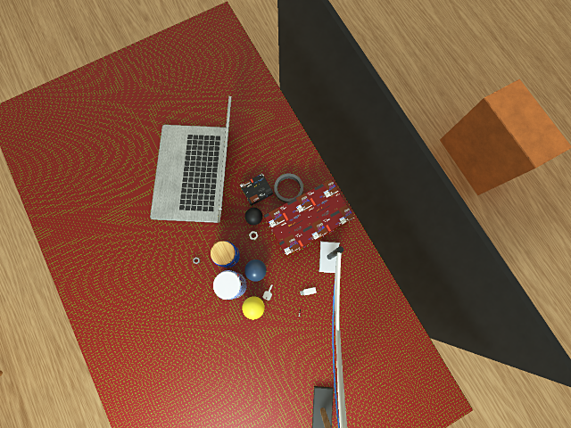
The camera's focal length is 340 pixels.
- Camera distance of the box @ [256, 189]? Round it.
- 43in.
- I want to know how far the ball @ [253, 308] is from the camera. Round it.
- 39in.
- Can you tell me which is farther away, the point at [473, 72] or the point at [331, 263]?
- The point at [473, 72].
